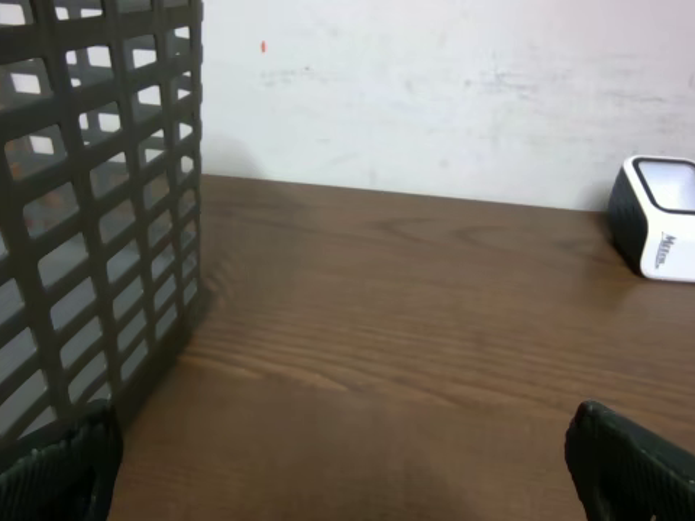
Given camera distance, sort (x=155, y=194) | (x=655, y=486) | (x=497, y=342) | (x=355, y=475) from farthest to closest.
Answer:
1. (x=497, y=342)
2. (x=355, y=475)
3. (x=155, y=194)
4. (x=655, y=486)

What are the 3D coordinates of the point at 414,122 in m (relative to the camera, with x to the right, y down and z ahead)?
(0.082, -0.170, 0.580)

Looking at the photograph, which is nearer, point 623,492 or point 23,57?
point 623,492

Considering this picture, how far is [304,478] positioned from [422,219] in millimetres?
359

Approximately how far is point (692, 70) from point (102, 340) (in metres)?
0.618

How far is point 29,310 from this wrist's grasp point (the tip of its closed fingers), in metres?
0.136

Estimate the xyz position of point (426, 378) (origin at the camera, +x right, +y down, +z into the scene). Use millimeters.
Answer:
(56, 84, 337)

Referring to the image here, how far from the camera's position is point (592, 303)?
428 millimetres

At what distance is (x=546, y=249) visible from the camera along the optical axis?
51.0cm

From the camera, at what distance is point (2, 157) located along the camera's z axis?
0.145 metres

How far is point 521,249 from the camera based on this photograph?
507mm

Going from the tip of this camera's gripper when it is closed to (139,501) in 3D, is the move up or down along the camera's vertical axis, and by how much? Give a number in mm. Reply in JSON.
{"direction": "down", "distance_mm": 96}

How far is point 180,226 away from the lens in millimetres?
284

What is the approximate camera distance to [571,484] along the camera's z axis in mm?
270

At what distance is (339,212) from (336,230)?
0.052 meters

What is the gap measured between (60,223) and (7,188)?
0.093 ft

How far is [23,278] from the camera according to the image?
163mm

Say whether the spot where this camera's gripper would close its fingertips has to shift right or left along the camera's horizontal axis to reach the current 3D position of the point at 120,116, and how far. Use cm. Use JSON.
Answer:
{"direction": "left", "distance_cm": 9.5}

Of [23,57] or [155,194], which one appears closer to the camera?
[23,57]

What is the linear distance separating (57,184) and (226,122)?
472 mm

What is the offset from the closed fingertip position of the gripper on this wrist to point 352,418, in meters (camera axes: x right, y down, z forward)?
(0.005, 0.068, 0.208)

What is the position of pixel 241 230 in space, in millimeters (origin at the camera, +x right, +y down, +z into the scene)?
(-117, -33, 516)

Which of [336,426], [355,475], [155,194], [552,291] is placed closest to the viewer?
[155,194]

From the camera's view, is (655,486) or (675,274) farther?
(675,274)

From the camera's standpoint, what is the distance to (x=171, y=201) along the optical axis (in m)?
0.263

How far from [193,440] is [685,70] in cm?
60.2

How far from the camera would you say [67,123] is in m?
0.169
